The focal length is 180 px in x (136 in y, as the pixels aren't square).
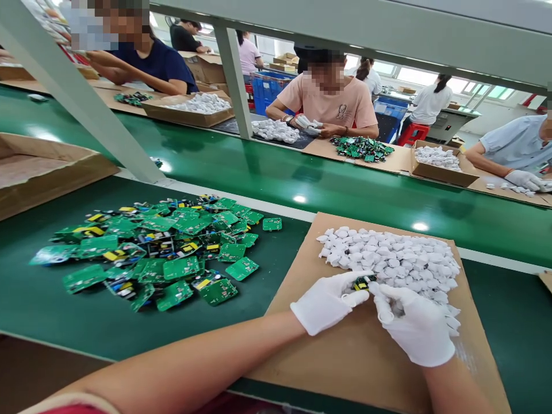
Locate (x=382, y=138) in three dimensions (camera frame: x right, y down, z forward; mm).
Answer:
(1600, -1443, 2468)

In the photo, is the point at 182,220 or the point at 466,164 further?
the point at 466,164

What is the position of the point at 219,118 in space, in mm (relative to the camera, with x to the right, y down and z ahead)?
(-238, -526, 939)

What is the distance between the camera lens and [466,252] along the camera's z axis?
0.340 meters

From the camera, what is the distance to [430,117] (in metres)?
2.000

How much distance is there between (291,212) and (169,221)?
0.777ft

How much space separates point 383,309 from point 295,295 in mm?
155

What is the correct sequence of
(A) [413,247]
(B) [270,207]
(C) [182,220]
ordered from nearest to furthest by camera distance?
1. (A) [413,247]
2. (C) [182,220]
3. (B) [270,207]

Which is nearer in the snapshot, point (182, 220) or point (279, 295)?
point (279, 295)

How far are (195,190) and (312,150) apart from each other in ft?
1.612

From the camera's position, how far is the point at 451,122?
2.210 metres

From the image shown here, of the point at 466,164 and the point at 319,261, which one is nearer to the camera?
the point at 319,261

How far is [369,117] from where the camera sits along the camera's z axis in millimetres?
878

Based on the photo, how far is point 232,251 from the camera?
0.384 metres

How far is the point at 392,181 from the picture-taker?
2.347ft

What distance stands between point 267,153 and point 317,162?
0.242m

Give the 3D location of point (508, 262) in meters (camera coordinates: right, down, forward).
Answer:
(0.574, 0.188, 0.291)

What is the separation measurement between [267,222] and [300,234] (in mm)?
82

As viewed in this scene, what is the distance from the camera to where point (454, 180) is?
21.93 inches

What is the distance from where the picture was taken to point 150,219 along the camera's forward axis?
1.358 ft

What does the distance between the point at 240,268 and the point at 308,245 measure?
0.455 ft

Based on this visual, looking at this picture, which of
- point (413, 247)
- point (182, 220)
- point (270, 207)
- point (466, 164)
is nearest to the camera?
point (413, 247)

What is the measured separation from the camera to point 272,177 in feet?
3.976
